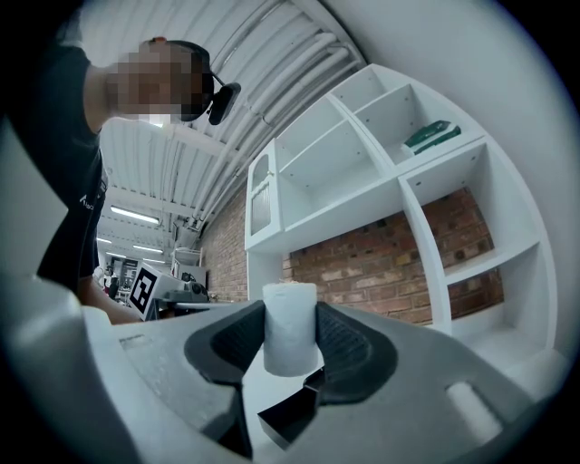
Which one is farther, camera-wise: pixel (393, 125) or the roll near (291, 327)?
pixel (393, 125)
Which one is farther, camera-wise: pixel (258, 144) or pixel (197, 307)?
pixel (258, 144)
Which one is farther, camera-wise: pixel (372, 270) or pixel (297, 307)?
pixel (372, 270)
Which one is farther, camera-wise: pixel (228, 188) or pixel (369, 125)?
pixel (228, 188)
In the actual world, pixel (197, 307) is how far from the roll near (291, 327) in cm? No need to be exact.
approximately 11 centimetres
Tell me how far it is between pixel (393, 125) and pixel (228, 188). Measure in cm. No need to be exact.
approximately 215 centimetres
